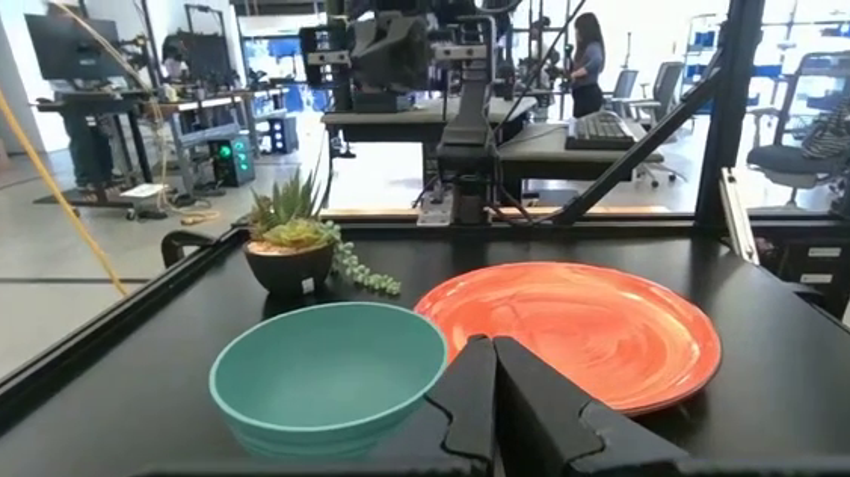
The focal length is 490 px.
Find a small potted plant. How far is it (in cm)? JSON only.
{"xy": [298, 249], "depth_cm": 53.9}
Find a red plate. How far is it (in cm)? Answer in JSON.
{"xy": [613, 329], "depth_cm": 46.4}
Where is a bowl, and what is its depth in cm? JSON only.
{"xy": [328, 372], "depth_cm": 37.9}
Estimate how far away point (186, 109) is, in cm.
440.0
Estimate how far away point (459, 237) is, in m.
0.742
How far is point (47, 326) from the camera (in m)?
2.341
